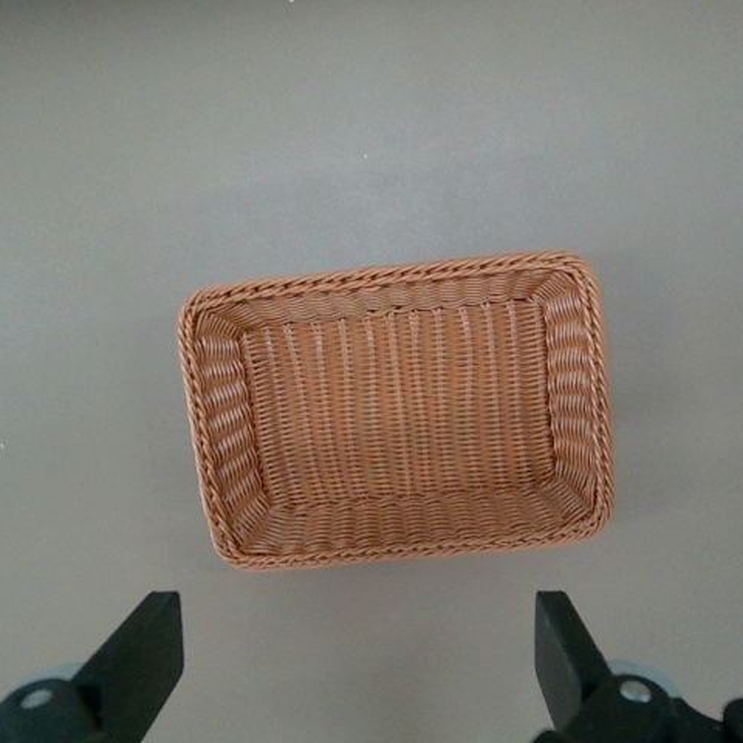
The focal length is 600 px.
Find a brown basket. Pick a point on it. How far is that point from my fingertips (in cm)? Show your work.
Where the fingertips would meet: pixel (360, 605), depth ≈ 16.4 cm
Brown basket: pixel (387, 410), depth ≈ 54.9 cm
Ahead = object depth - fingertip depth = 54.9 - 16.4 = 38.5 cm
Right of the fingertips ≈ 0.1 cm
Down from the fingertips ≈ -3.2 cm
Distance = √(ahead² + right² + down²) = √(38.5² + 0.1² + (-3.2)²) = 38.6 cm
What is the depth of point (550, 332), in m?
0.53
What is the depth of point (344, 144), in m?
0.52
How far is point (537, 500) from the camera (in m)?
0.54
